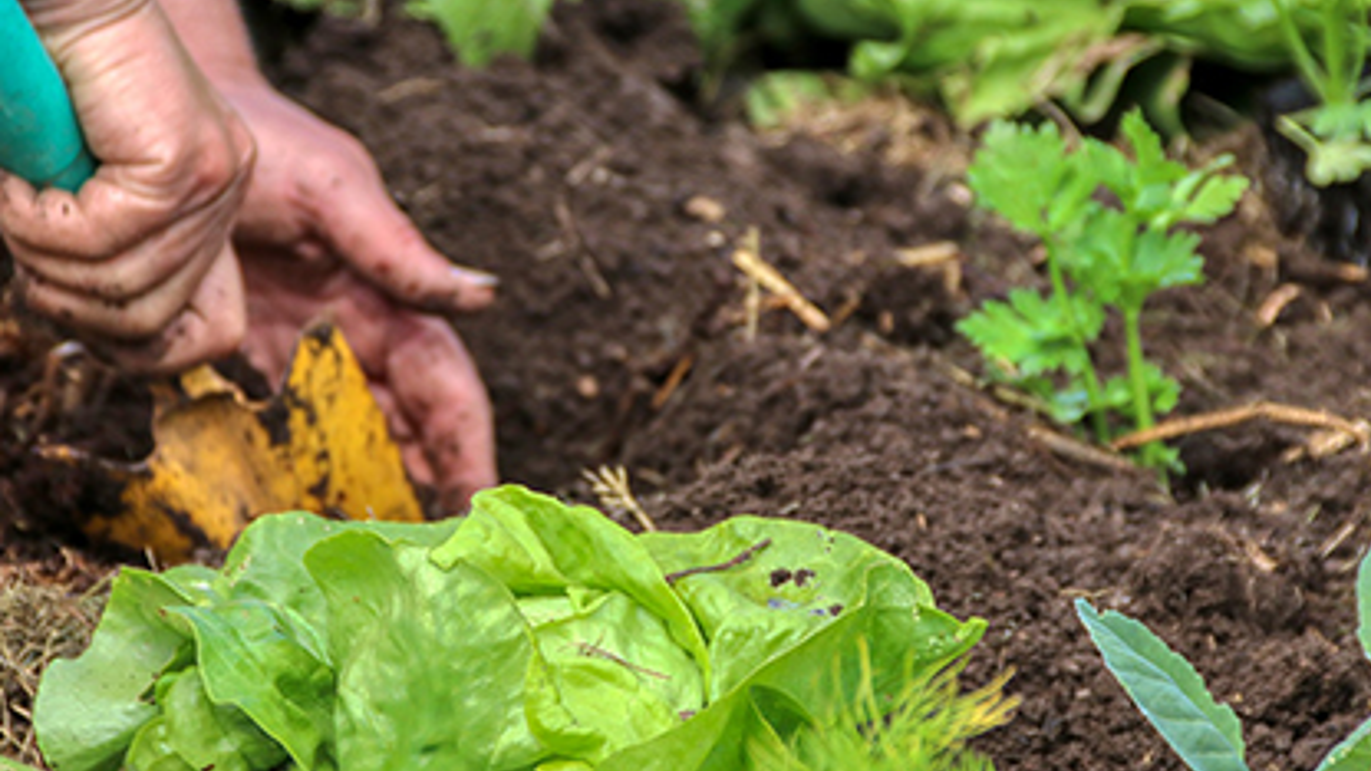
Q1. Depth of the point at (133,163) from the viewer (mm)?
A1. around 794 millimetres

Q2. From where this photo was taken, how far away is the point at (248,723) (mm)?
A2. around 656 millimetres

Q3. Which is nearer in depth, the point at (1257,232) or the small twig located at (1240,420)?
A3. the small twig located at (1240,420)

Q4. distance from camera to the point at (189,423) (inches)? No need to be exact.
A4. around 34 inches

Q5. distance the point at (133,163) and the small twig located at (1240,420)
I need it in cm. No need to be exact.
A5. around 41 centimetres

